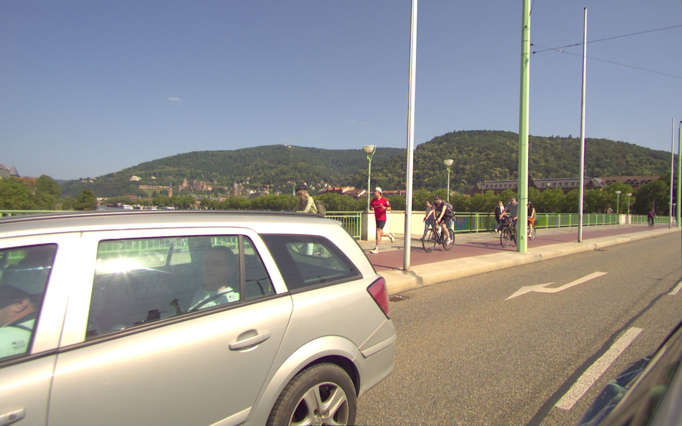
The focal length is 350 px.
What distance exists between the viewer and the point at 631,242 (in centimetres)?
1758

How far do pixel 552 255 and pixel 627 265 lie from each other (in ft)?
6.30

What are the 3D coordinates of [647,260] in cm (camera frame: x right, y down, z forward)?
(973, 155, 1104)

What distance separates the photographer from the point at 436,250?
1076 centimetres

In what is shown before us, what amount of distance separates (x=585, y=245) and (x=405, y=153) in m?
10.7

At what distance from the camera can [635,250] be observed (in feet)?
45.5

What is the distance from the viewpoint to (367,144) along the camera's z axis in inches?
515

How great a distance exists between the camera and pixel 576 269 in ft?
30.4

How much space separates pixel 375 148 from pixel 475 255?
17.8 ft

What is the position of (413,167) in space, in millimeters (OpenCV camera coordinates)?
(1659, -871, 7621)

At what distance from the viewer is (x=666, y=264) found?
10.3m

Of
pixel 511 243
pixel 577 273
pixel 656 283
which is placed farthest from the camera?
pixel 511 243

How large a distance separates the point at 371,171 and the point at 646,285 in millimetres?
8495

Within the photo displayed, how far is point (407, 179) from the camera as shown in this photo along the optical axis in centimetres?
753

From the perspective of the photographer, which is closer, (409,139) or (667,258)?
(409,139)

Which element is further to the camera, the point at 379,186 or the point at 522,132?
the point at 522,132

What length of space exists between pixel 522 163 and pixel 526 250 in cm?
275

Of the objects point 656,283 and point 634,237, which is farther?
point 634,237

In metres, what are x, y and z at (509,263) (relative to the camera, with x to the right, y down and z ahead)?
(4.69, 1.41, 9.53)

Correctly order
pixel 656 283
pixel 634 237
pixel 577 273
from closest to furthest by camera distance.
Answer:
1. pixel 656 283
2. pixel 577 273
3. pixel 634 237

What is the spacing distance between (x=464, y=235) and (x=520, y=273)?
8.18 m

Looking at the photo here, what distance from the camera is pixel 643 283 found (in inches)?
293

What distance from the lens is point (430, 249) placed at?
10524 mm
